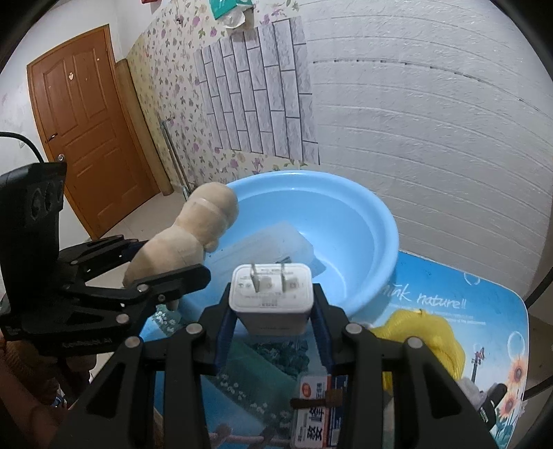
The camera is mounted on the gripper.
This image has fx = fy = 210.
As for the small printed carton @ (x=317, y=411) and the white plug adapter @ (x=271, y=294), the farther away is the small printed carton.
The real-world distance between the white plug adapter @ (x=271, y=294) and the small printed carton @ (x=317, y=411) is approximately 4.9 inches.
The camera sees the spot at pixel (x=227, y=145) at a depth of 41.5 inches.
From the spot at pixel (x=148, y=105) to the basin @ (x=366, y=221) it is 74.1 inches.
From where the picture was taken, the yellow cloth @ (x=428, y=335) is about 5.0 inches away.
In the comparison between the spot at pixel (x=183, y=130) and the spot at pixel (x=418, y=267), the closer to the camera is the spot at pixel (x=418, y=267).
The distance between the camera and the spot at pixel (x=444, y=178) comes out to 19.3 inches.
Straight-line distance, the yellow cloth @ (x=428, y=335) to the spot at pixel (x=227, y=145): 45.1 inches.
